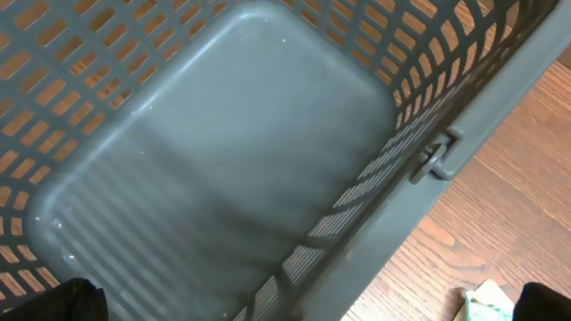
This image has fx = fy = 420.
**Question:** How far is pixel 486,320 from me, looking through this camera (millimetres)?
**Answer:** 413 millimetres

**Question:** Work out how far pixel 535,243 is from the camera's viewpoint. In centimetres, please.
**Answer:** 43.2 centimetres

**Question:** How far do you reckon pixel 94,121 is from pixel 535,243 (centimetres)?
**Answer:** 47.6 centimetres

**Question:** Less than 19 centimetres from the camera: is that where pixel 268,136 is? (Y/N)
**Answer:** N

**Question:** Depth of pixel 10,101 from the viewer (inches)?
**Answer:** 12.8 inches

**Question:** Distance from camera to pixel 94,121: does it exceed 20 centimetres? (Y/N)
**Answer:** Y

